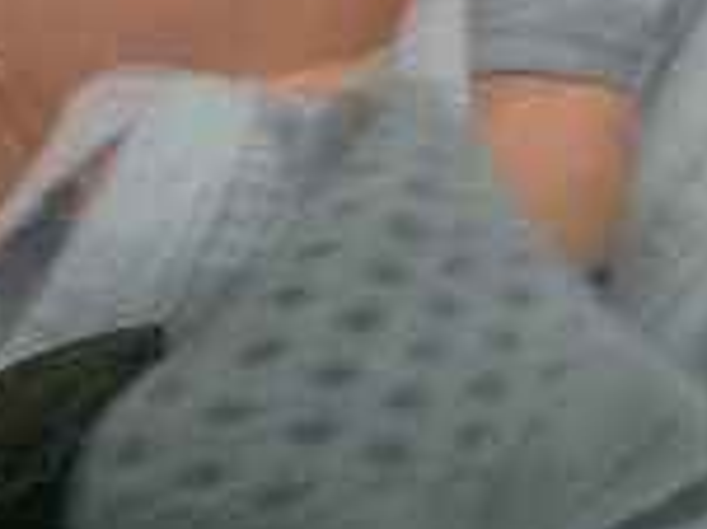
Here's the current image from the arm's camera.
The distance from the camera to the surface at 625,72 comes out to 24.6 centimetres.
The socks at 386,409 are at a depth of 5.6 centimetres.
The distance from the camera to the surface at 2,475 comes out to 7.1 centimetres.
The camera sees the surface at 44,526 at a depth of 7.3 centimetres.
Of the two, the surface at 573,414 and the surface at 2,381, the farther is the surface at 2,381.
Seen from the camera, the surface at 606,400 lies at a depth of 6.3 centimetres.
